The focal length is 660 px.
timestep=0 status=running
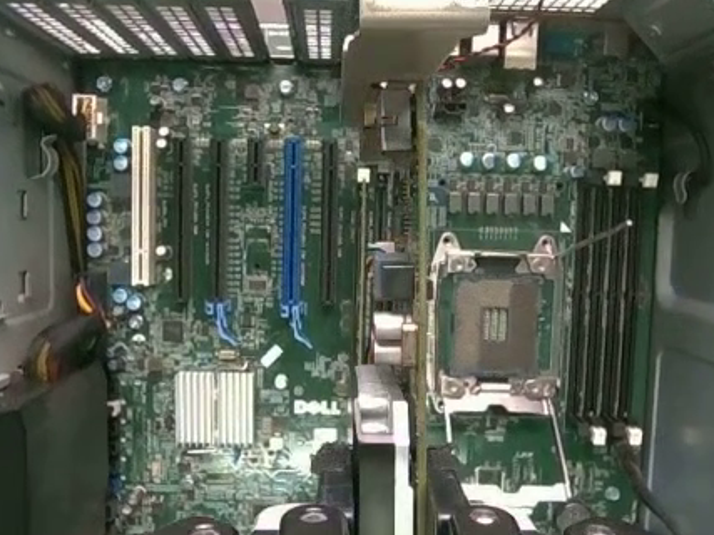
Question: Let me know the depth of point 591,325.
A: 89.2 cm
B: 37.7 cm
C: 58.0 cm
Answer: B

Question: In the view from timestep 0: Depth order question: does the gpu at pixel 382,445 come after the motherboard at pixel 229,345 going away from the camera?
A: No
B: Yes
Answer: A

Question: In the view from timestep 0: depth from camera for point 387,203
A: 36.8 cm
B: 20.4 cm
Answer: A

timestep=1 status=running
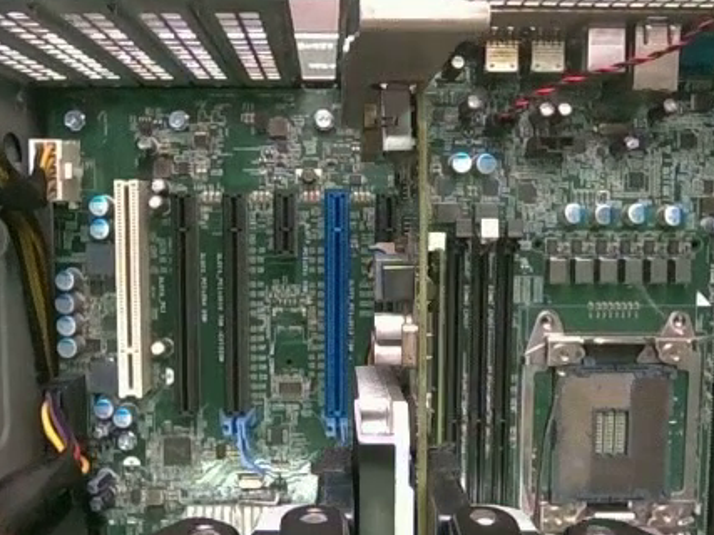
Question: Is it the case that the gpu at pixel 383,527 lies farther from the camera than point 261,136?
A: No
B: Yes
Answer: A

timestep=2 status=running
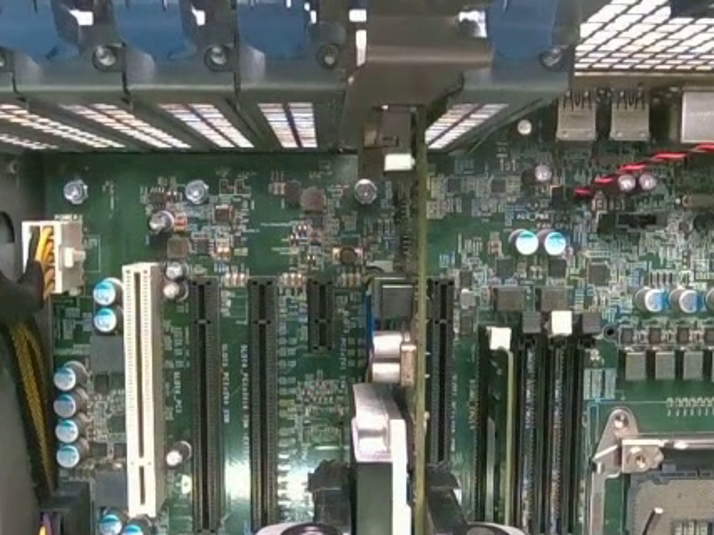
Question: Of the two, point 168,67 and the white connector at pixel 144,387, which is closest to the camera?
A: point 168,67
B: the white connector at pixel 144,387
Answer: A

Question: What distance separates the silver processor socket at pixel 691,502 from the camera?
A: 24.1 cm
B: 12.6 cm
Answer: A

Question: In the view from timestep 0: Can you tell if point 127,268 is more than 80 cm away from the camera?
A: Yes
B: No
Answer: B

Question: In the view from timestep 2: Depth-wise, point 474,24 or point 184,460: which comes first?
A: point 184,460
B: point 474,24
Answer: B

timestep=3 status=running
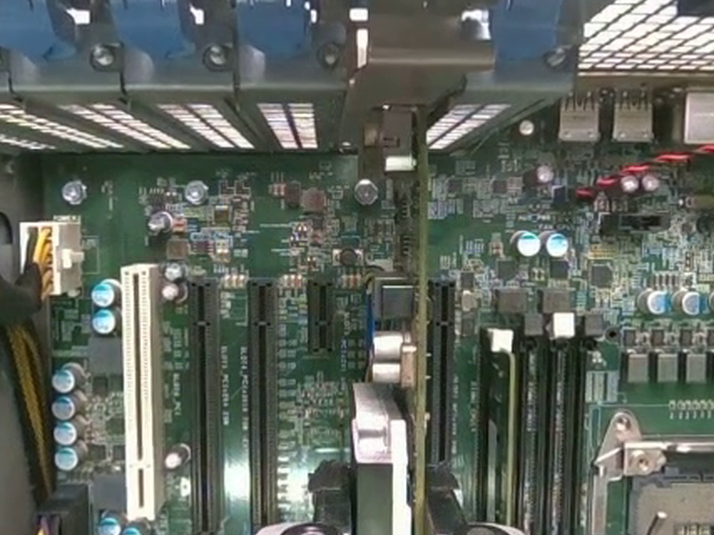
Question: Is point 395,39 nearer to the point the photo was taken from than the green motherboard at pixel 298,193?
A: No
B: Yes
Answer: B

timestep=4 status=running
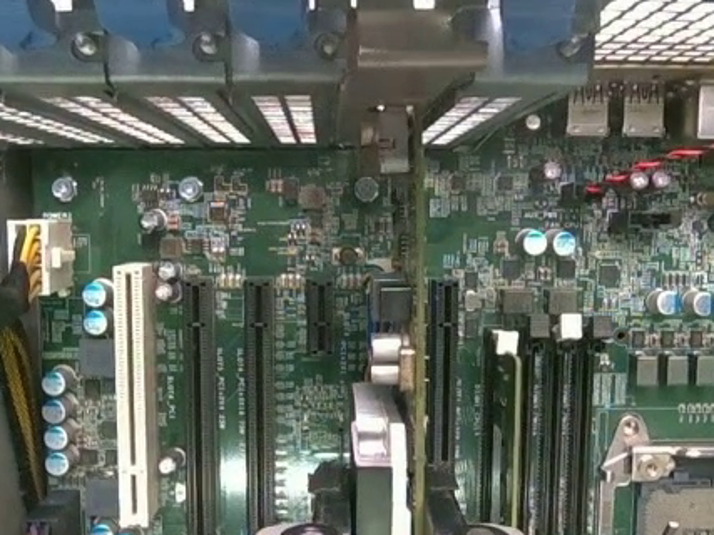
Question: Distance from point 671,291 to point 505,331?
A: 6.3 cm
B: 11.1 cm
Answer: A

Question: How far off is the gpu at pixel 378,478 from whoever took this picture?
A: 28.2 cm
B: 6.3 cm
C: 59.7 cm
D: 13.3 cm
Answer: D

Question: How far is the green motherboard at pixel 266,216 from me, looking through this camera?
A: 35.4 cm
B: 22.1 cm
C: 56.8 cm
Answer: B

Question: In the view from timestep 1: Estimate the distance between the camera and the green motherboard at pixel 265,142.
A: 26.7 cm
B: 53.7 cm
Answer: A

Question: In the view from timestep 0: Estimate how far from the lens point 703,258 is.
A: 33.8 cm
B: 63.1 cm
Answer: A

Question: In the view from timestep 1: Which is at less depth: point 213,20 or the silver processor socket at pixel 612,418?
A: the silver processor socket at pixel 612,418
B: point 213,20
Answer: B

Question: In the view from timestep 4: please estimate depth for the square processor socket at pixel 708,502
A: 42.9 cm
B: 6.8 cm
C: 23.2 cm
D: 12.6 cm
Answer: C

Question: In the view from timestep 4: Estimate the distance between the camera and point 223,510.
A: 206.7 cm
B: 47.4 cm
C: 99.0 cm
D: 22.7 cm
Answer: D

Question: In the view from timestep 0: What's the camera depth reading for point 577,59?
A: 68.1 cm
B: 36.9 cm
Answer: B

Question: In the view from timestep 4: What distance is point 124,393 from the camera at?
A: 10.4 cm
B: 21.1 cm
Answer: B

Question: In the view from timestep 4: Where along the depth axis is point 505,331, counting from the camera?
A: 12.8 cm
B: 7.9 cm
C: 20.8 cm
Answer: C

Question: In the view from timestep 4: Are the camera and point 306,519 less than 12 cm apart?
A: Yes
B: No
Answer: B

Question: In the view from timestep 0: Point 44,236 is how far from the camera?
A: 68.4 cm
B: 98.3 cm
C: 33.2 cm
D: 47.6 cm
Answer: C

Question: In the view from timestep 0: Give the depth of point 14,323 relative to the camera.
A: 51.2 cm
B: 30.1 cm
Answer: B

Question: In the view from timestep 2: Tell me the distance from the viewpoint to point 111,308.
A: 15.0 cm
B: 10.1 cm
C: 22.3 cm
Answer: C

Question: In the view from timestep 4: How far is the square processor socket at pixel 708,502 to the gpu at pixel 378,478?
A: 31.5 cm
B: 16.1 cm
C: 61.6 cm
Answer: B

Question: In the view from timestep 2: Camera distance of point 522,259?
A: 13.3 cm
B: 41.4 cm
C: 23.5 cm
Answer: C

